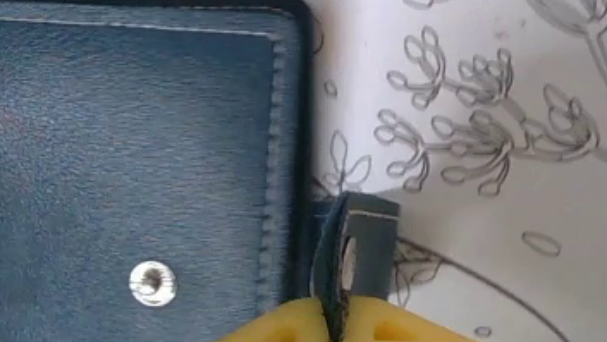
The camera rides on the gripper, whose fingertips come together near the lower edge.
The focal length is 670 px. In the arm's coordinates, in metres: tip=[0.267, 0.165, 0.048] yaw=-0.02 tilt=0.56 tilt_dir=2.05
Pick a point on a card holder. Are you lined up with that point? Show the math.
Card holder: at (116, 148)
Going straight down, the gripper lands at: (376, 286)
Gap right in the picture ≈ -0.048 m
Gap up in the picture ≈ 0.025 m
Picture right, in the arm's axes = (cos(yaw), sin(yaw)) = (cos(-0.02), sin(-0.02)) = (1.000, -0.020)
Picture up, in the arm's axes = (-sin(yaw), cos(yaw)) = (0.020, 1.000)
Move = gap right × picture right + gap up × picture up = -0.048 × (1.000, -0.020) + 0.025 × (0.020, 1.000) = (-0.048, 0.026) m
Target = tip + move = (0.267, 0.165) + (-0.048, 0.026) = (0.219, 0.191) m
Distance to move = √((-0.048)² + 0.026²) = 0.055 m
Lined up (within 0.02 m)? 0.055 ≥ 0.02, so no
